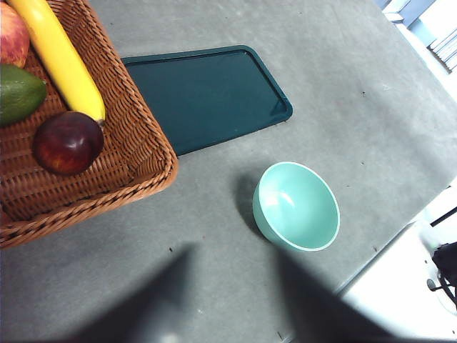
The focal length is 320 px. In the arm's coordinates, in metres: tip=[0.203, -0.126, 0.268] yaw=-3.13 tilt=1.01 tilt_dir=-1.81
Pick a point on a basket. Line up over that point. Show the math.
Basket: pixel (136, 153)
Where the gripper would land: (141, 339)
Offset right in the image ≈ -0.040 m
Offset up in the image ≈ 0.184 m
Image right, in the arm's axes = (cos(yaw), sin(yaw)) = (cos(-3.13), sin(-3.13)) = (-1.000, -0.012)
Image up, in the arm's axes = (-sin(yaw), cos(yaw)) = (0.012, -1.000)
Move = offset right × image right + offset up × image up = -0.040 × (-1.000, -0.012) + 0.184 × (0.012, -1.000) = (0.042, -0.184) m
Target = tip + move = (0.203, -0.126) + (0.042, -0.184) = (0.245, -0.310) m
Distance to move = √(0.042² + (-0.184)²) = 0.189 m
Lined up already (within 0.02 m)? 0.189 ≥ 0.02, so no
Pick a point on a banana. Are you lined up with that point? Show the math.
Banana: pixel (61, 60)
Where the gripper would land: (141, 339)
Offset right in the image ≈ -0.138 m
Offset up in the image ≈ 0.262 m
Image right, in the arm's axes = (cos(yaw), sin(yaw)) = (cos(-3.13), sin(-3.13)) = (-1.000, -0.012)
Image up, in the arm's axes = (-sin(yaw), cos(yaw)) = (0.012, -1.000)
Move = offset right × image right + offset up × image up = -0.138 × (-1.000, -0.012) + 0.262 × (0.012, -1.000) = (0.141, -0.260) m
Target = tip + move = (0.203, -0.126) + (0.141, -0.260) = (0.344, -0.386) m
Distance to move = √(0.141² + (-0.260)²) = 0.296 m
Lined up (within 0.02 m)? 0.296 ≥ 0.02, so no
